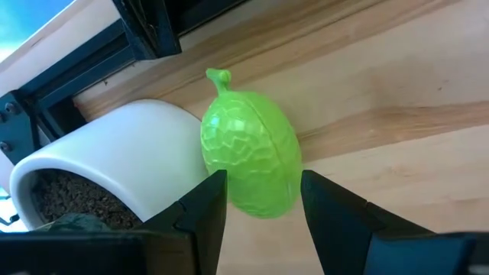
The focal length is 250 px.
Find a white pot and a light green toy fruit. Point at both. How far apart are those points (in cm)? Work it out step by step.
White pot: pixel (115, 161), depth ≈ 10.8 cm
Light green toy fruit: pixel (252, 145), depth ≈ 11.1 cm
Offset in the image plane ≈ 6.0 cm
Depth offset = 11.1 - 10.8 = 0.3 cm
Straight-line distance = √(offset in the image plane² + depth offset²) = √(6.0² + 0.3²) = 6.0 cm
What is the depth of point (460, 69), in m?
0.107
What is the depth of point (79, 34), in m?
0.153
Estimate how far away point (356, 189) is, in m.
0.148
